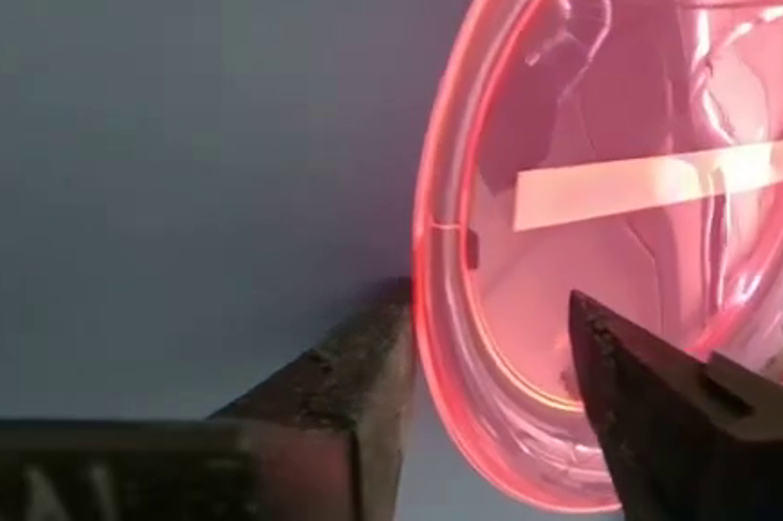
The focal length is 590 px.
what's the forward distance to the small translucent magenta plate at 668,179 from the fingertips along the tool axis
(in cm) Around 3.1cm.
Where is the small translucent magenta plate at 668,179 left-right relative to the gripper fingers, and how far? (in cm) Right: 4.4cm.
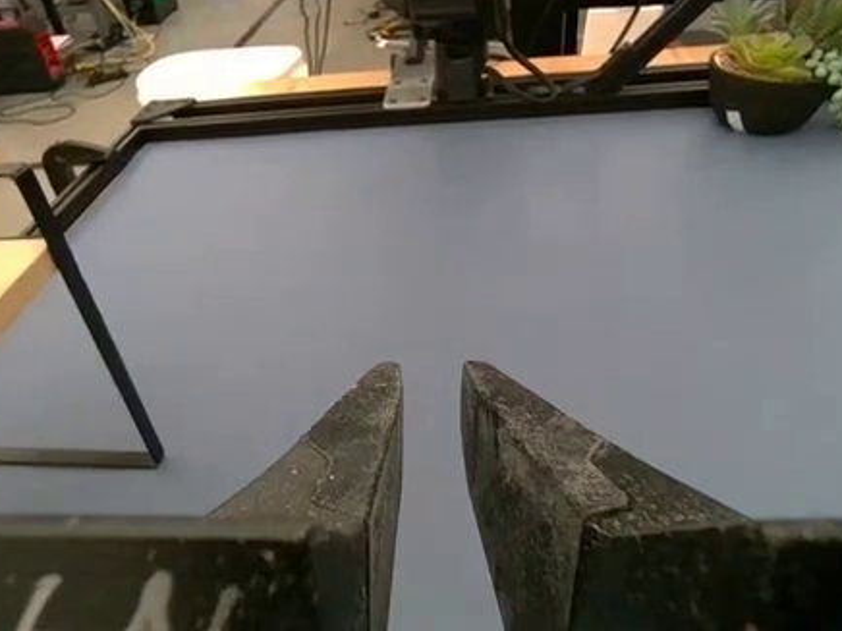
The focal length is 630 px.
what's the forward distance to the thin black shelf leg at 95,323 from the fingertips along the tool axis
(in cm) Around 17.1cm.
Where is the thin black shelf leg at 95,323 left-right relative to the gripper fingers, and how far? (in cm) Left: 14.2cm.
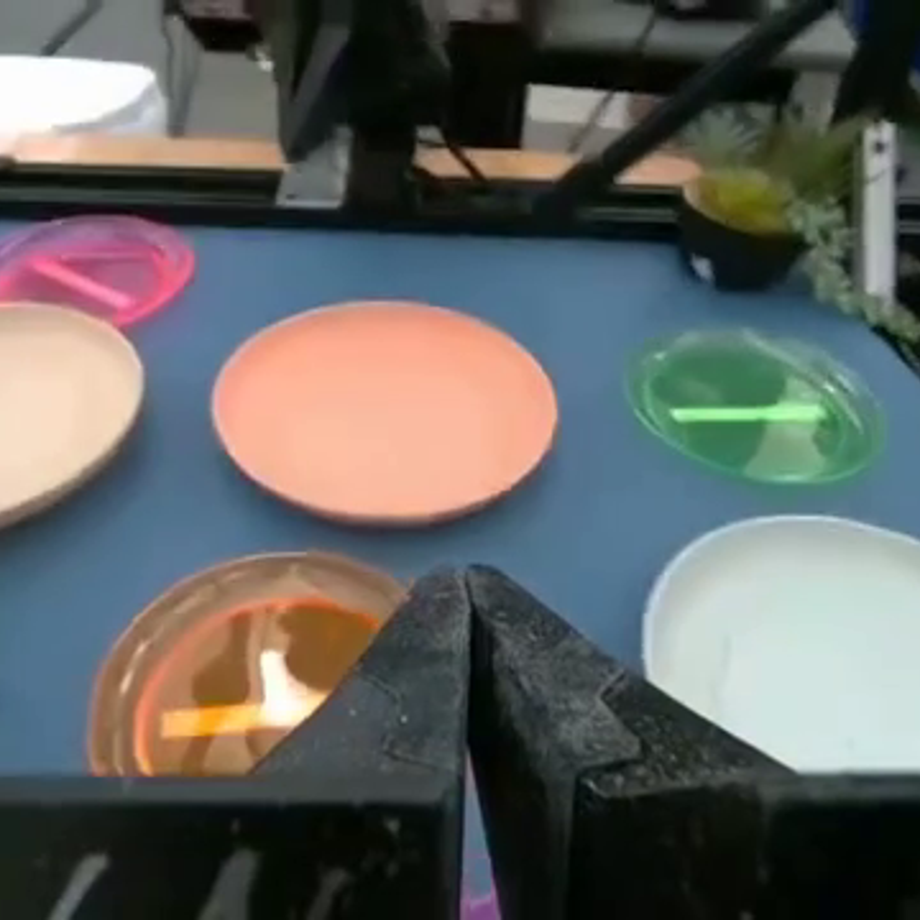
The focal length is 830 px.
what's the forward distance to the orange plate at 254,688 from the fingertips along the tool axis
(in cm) Around 21.0cm.
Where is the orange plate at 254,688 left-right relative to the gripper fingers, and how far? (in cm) Left: 7.2cm.
